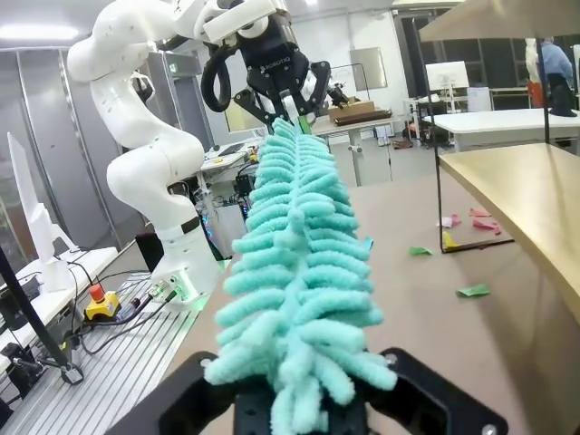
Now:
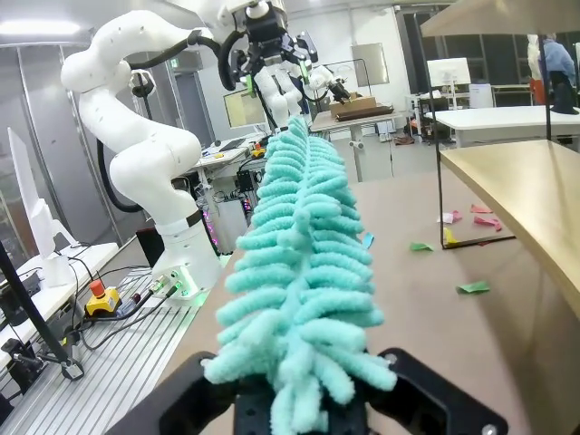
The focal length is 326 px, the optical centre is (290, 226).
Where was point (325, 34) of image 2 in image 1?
[323, 39]
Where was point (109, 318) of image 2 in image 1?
[108, 323]
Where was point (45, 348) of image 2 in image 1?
[45, 352]
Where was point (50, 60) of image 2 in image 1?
[48, 65]
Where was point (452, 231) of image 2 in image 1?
[451, 235]
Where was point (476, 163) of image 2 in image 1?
[474, 167]
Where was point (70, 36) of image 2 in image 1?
[68, 41]
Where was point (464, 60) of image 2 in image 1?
[462, 63]
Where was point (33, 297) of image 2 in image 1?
[32, 302]
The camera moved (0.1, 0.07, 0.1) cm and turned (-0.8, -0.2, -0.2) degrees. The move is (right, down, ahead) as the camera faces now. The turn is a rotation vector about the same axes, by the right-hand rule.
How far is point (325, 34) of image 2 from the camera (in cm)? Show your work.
Same point in image 1: (323, 39)
Lens distortion: too large to triangulate
Depth ~ 493.3 cm
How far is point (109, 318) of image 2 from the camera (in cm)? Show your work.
Same point in image 1: (108, 323)
Lens distortion: too large to triangulate
Depth ~ 74.3 cm
